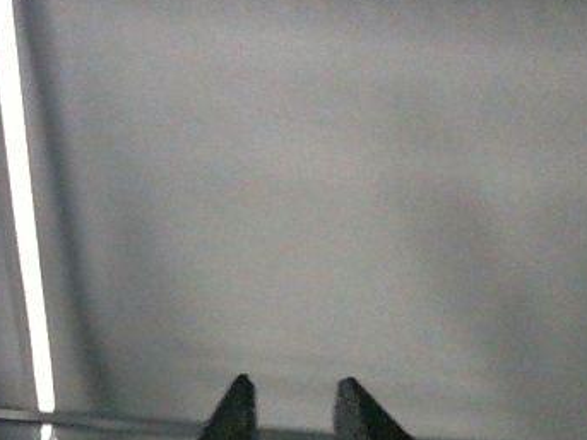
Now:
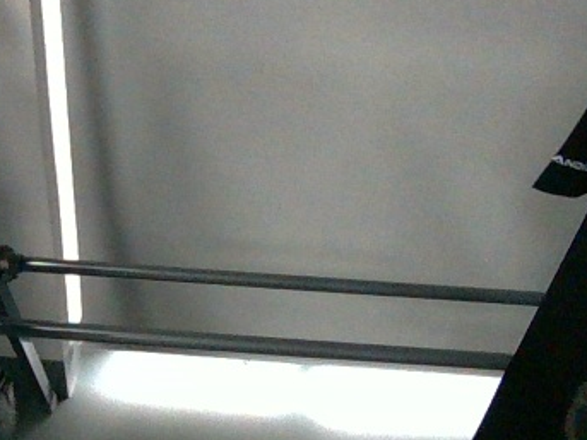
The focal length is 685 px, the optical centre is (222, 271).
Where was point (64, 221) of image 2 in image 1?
[34, 331]
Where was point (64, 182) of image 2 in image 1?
[32, 293]
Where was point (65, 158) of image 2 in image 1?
[33, 269]
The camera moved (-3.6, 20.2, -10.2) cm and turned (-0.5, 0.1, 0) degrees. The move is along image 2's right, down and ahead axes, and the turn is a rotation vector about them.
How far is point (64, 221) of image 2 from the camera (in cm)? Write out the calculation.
Same point in image 1: (34, 331)
Lens distortion: small
Without the rotation = (34, 331) rotated by (0.5, -0.1, 0) degrees = (33, 325)
Parallax in y = 325 - 221 = 104 px
Pixels from centre = 325 - 271 = 54 px
Depth = (focal length * move down - pixels from centre * move ahead) / parallax = (685 * 20.2 - 54 * (-10.2)) / 104 = (13837 - (-550.8)) / 104 = 14387.8 / 104 = 138.3 cm
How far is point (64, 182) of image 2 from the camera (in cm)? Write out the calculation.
Same point in image 1: (32, 293)
Lens distortion: small
Without the rotation = (32, 293) rotated by (0.5, -0.1, 0) degrees = (31, 287)
Parallax in y = 287 - 182 = 105 px
Pixels from centre = 287 - 271 = 16 px
Depth = (focal length * move down - pixels from centre * move ahead) / parallax = (685 * 20.2 - 16 * (-10.2)) / 105 = (13837 - (-163.2)) / 105 = 14000.2 / 105 = 133.3 cm
